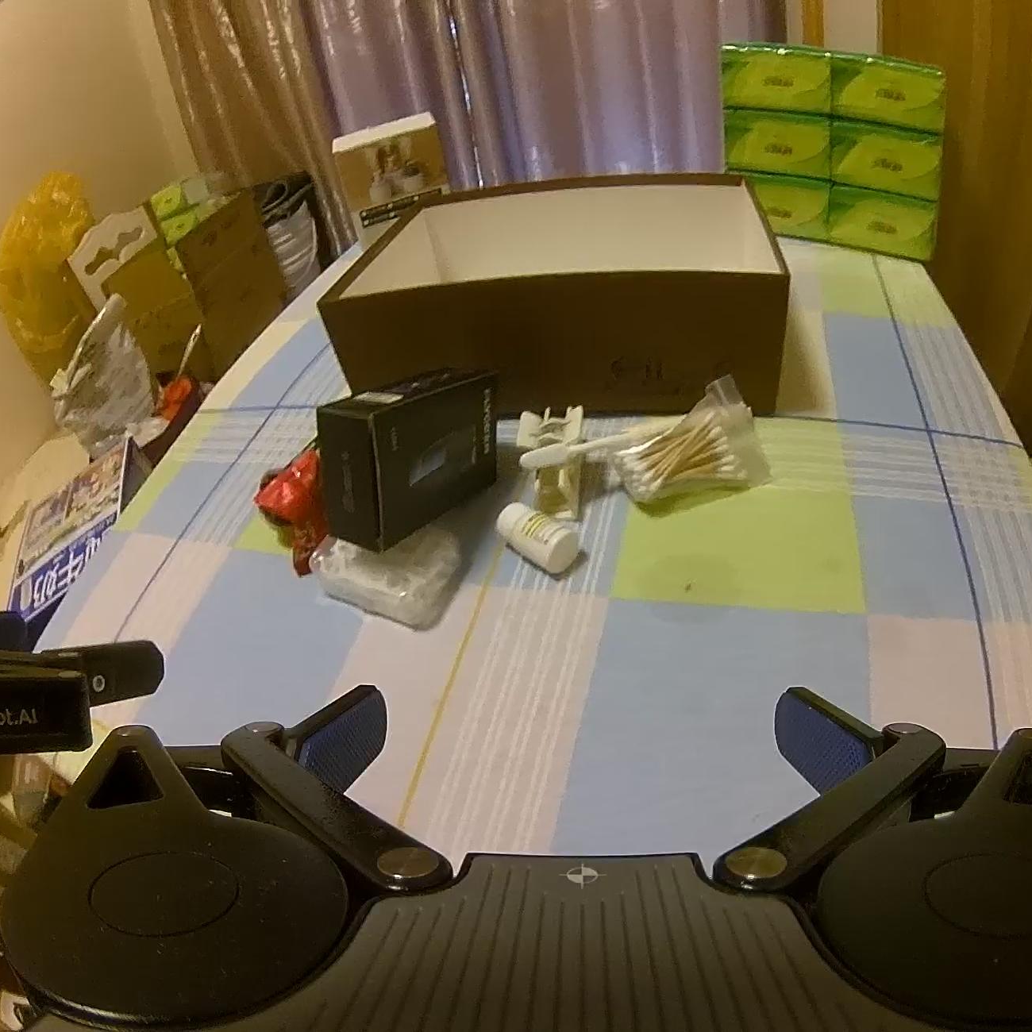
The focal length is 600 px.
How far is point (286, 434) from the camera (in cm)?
49.3
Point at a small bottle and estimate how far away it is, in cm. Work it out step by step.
Position in the image: (549, 542)
Edges: (501, 511), (574, 558)
Size in pixels = √((574 - 501)² + (558 - 511)²) = 87 px
Real size ≈ 5.3 cm
Distance from the camera = focal length × real size / size in pixels = 600 × 5.3 / 87 = 36.6 cm
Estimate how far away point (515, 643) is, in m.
0.329
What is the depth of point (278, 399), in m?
0.532
